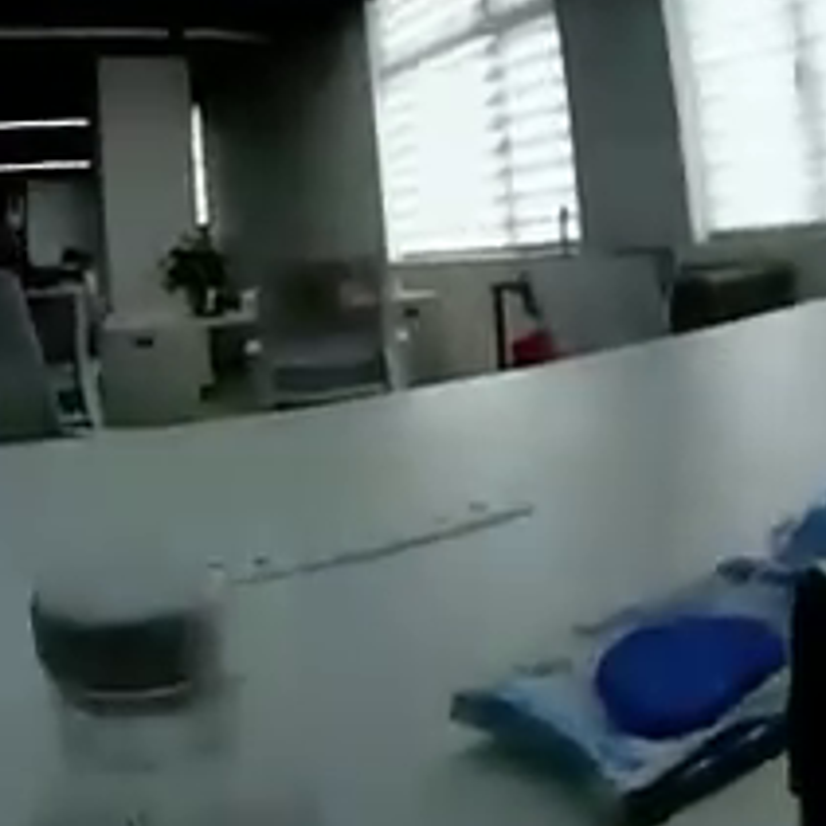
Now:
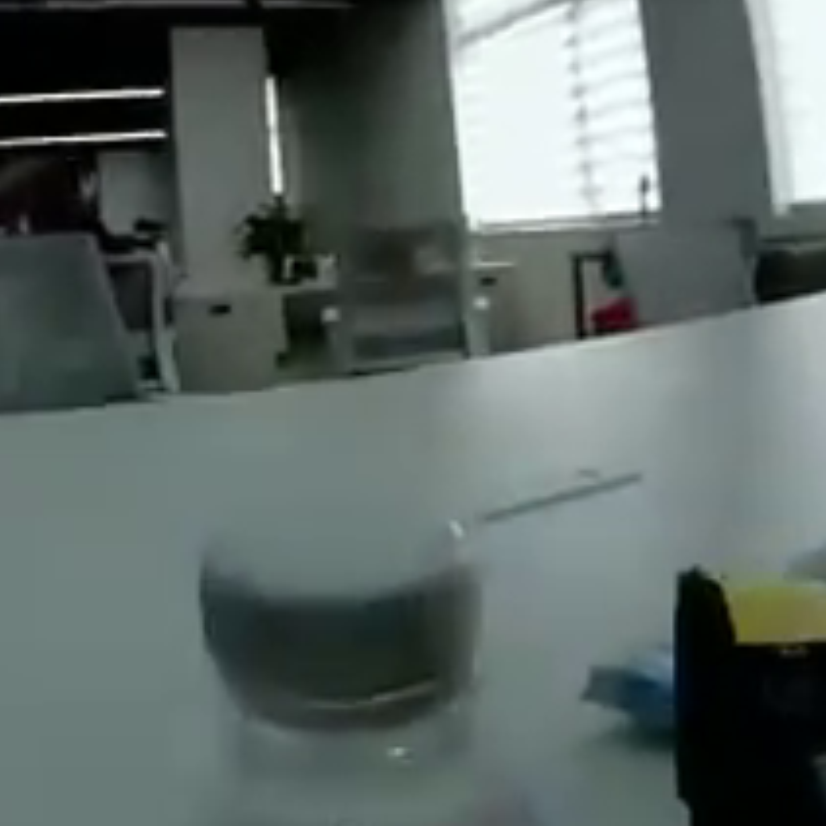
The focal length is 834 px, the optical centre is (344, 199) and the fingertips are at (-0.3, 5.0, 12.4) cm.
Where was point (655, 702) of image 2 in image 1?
[516, 722]
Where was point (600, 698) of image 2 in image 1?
[462, 719]
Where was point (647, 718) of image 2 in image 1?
[507, 736]
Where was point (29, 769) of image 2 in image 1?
out of view
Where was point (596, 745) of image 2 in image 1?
[456, 761]
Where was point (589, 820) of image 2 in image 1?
out of view
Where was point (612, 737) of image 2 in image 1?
[470, 755]
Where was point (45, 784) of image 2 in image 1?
out of view
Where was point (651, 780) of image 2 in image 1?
[502, 794]
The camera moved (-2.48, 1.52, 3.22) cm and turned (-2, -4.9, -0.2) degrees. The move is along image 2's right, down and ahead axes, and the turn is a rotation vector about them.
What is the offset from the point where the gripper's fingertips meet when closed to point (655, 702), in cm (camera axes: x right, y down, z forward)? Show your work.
Match in image 1: (516, 722)
Lens distortion: too large to triangulate
Depth by eye ≈ 25.4 cm
Right of the camera ≈ 11.6 cm
Down from the camera ≈ 18.8 cm
Offset = (right, down, depth) - fingertips = (11.6, 18.8, 25.4) - (-0.3, 5.0, 12.4) = (11.9, 13.8, 13.0) cm
Between the fingers? no
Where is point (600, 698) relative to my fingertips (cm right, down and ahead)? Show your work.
Match in image 1: (462, 719)
Lens distortion: too large to triangulate
Depth by eye ≈ 27.1 cm
Right of the camera ≈ 10.0 cm
Down from the camera ≈ 19.4 cm
Offset = (right, down, depth) - fingertips = (10.0, 19.4, 27.1) - (-0.3, 5.0, 12.4) = (10.3, 14.4, 14.7) cm
Between the fingers? no
